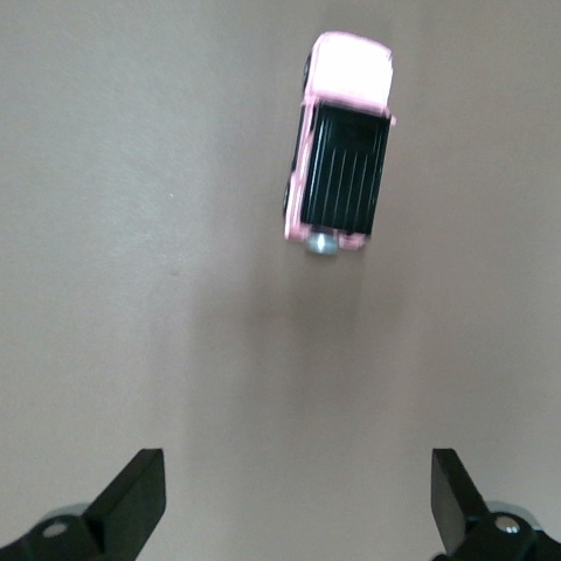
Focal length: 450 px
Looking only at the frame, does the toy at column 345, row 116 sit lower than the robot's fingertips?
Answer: no
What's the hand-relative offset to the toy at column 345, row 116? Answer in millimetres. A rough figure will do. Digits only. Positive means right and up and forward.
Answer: 20, 146, 94
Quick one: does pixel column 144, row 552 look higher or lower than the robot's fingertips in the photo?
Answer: lower
